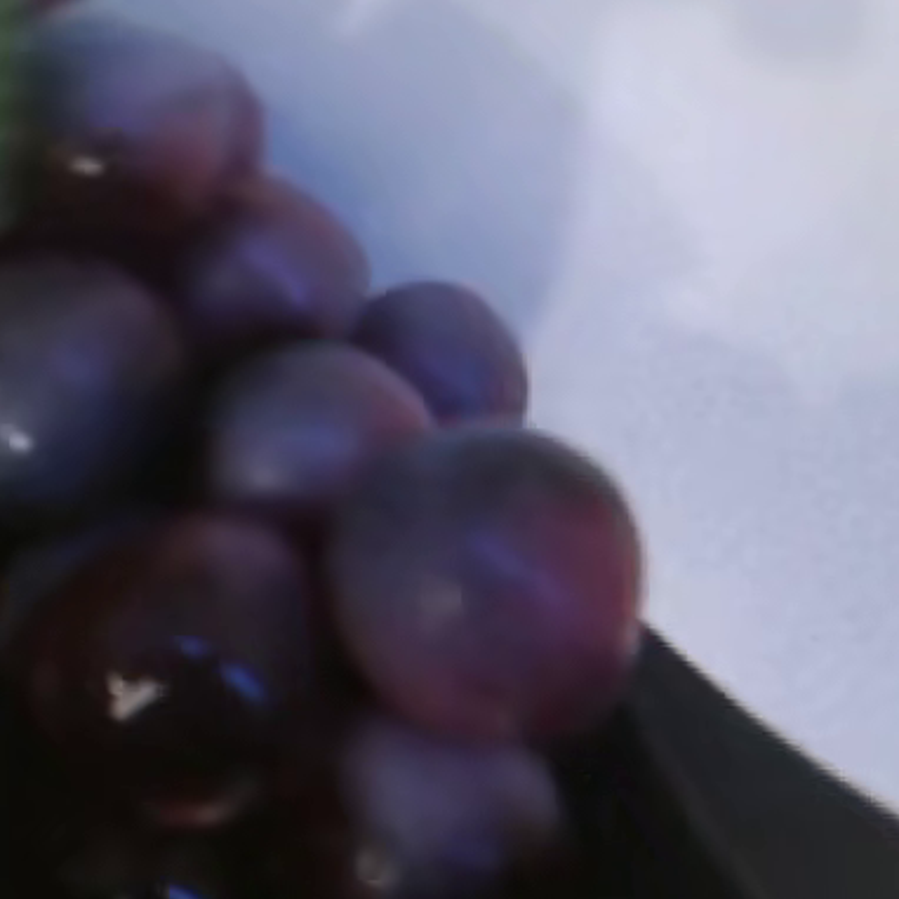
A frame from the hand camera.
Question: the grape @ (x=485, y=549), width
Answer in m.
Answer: 0.02 m.

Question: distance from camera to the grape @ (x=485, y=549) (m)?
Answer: 0.07 m.

